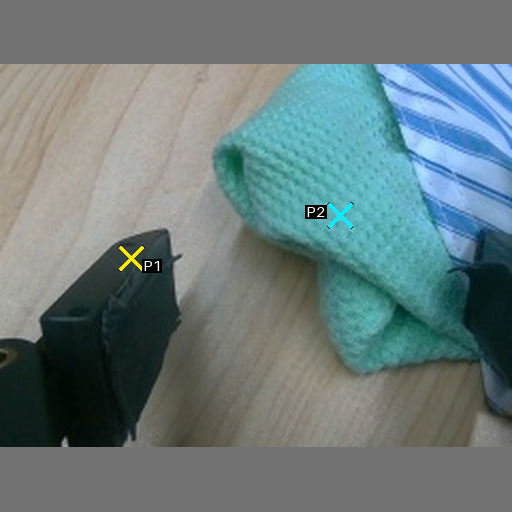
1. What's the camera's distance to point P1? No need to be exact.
8 centimeters.
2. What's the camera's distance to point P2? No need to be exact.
8 centimeters.
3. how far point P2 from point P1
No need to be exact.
4 centimeters.
